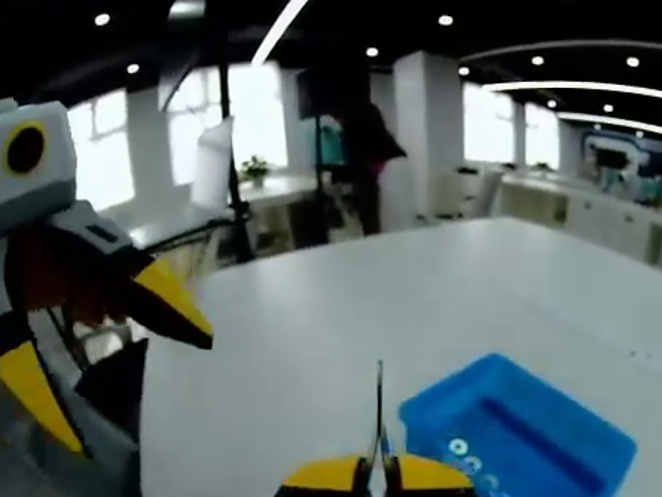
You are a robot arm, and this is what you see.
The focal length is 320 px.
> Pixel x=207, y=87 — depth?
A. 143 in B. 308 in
A
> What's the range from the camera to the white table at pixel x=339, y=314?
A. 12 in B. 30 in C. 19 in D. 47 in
C
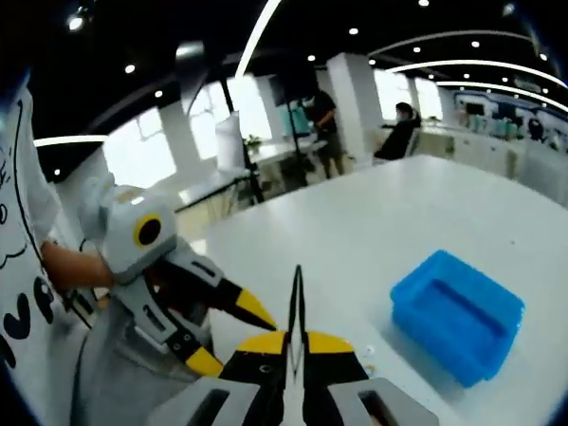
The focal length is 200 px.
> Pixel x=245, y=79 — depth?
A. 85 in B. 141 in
B
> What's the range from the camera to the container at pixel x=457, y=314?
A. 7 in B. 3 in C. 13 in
A
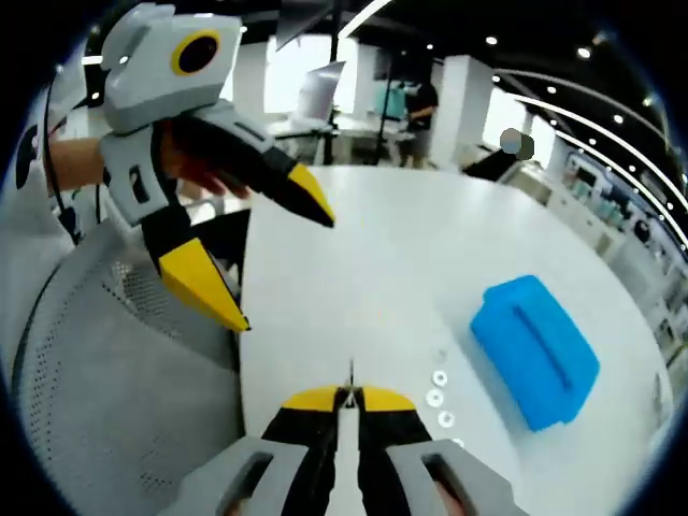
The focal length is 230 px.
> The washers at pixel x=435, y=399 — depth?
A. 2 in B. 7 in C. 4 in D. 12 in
B
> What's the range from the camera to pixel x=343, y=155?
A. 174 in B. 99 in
B
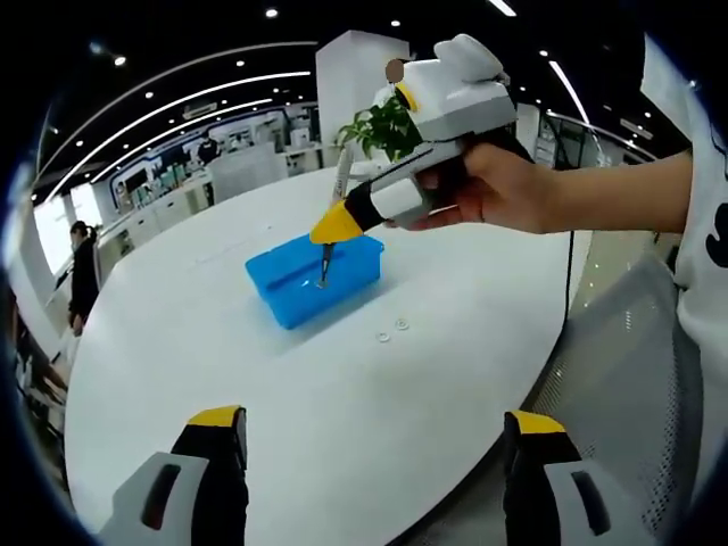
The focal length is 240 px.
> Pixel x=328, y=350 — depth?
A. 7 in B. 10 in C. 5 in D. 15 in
B
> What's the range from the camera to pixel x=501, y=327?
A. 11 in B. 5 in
A
